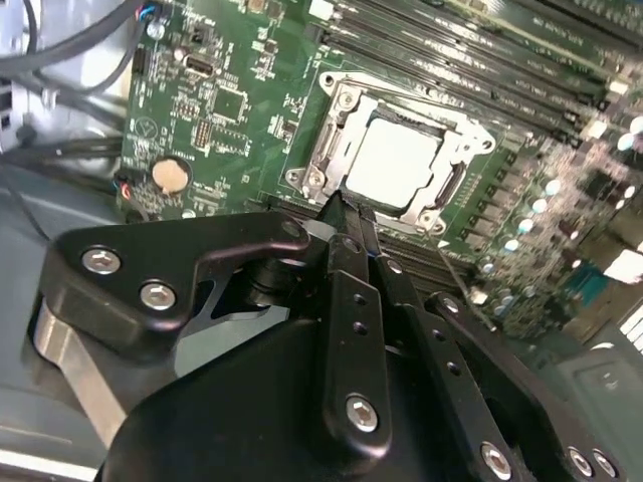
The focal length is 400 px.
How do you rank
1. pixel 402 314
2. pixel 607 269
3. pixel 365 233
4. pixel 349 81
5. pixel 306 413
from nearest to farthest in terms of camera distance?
pixel 306 413 < pixel 402 314 < pixel 365 233 < pixel 349 81 < pixel 607 269

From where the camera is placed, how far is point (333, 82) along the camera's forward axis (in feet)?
0.68

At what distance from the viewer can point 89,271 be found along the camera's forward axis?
69mm

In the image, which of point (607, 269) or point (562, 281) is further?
point (562, 281)

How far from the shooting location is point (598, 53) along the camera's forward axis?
197mm

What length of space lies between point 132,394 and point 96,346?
11 millimetres

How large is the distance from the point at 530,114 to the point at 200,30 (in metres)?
0.18

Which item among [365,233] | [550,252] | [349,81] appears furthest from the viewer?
[550,252]

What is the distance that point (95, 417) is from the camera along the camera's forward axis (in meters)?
0.07

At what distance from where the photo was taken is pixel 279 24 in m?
0.19

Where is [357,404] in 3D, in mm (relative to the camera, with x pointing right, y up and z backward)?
(6, -28, -66)

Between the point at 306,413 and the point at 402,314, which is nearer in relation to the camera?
the point at 306,413

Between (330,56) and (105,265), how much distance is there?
0.549 ft

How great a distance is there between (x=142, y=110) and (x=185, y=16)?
55 millimetres

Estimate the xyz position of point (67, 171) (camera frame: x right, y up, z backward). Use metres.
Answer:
(-0.160, 0.042, -0.250)

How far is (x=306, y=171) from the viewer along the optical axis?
0.23m

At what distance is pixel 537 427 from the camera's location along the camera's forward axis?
88 mm

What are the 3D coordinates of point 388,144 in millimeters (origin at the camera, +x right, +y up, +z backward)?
(37, 51, -215)

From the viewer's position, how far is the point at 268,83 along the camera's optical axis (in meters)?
0.21

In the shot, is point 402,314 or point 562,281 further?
point 562,281

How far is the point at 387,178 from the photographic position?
0.22m

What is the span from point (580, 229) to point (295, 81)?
0.637ft

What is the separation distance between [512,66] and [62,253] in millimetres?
214
